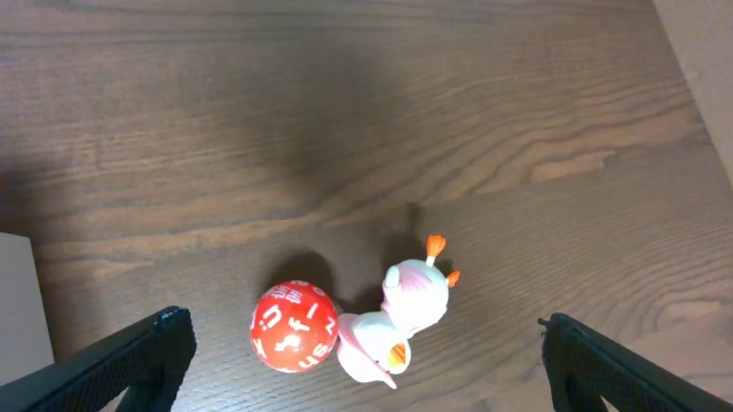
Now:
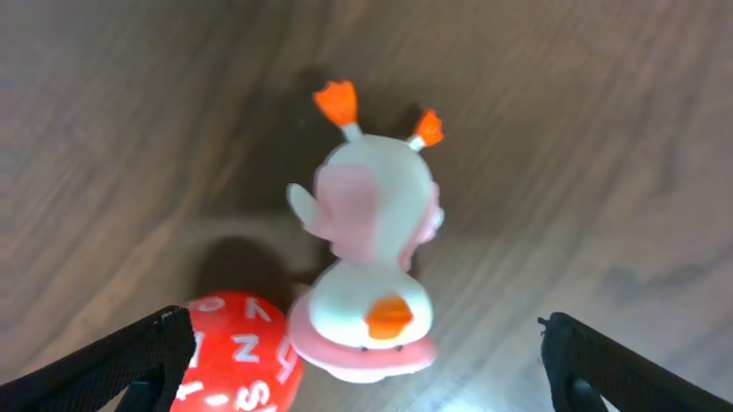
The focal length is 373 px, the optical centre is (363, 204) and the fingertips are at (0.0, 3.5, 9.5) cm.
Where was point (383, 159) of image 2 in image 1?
[436, 282]
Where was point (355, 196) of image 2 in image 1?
[412, 288]
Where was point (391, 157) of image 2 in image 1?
[437, 282]
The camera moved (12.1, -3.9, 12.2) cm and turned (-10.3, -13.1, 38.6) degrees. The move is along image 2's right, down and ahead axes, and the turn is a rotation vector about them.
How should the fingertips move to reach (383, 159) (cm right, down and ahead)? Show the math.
Match in image 1: (436, 282)
Lens distortion: small
With the camera's turn undone = (436, 282) rotated by (10.3, 13.1, -38.6) degrees = (537, 126)
Parallax in x = 537 − 383 = 154 px
Pixels from centre = 537 − 363 = 174 px
Depth = (focal length × move right − pixels from centre × move ahead) / parallax = (373 × 12.1 − 174 × 12.2) / 154 = (4513.3 − 2122.8) / 154 = 2390.5 / 154 = 15.5 cm
Right of the camera = (x − centre x) × depth / focal length = (383 − 363) × 15.5 / 373 = 0.8 cm
Down from the camera = (y − centre y) × depth / focal length = (159 − 204) × 15.5 / 373 = -1.9 cm
From the fingertips = (right, down, depth) − fingertips = (0.8, -1.9, 15.5) − (0.0, 3.5, 9.5) = (0.8, -5.4, 6.0) cm
Between the fingers? no
